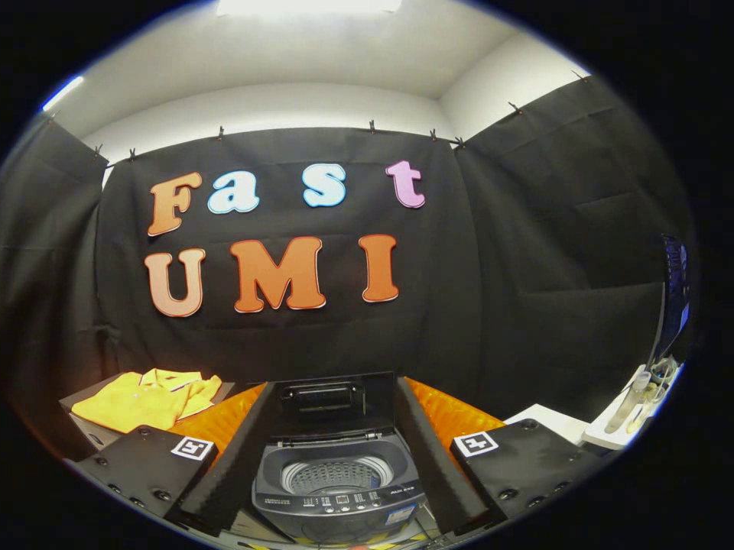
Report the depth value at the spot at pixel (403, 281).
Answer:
106.9cm.
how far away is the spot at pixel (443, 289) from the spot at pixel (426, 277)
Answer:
10.7cm.
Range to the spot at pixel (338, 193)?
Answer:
102.9cm.
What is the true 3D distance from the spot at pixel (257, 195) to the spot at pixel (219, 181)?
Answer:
21.7cm.
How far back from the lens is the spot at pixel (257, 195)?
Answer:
93.5cm.
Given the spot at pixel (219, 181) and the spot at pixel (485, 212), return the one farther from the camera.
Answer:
The spot at pixel (485, 212).
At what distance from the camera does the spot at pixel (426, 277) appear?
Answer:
109.9cm.
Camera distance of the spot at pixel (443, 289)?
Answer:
110.7cm.
